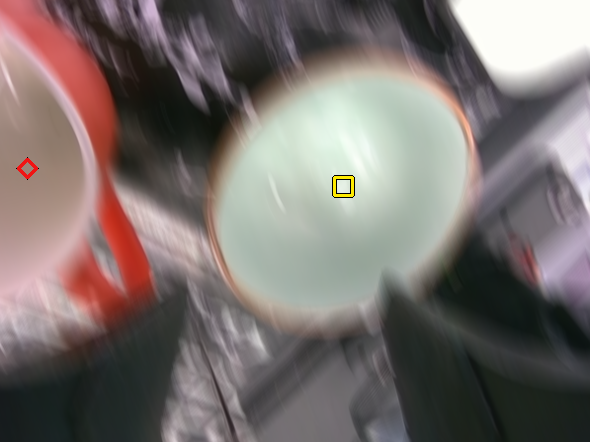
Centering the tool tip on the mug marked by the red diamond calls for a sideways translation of 106 millimeters to the left.
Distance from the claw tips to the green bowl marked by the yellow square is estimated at 69 millimeters.
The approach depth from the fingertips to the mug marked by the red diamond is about 45 millimeters.
